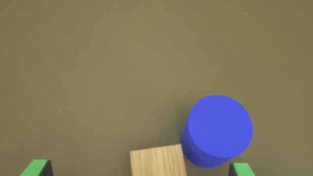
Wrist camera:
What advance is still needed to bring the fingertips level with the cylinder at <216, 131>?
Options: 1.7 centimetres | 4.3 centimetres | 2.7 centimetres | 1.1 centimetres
4.3 centimetres

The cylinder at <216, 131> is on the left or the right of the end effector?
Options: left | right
right

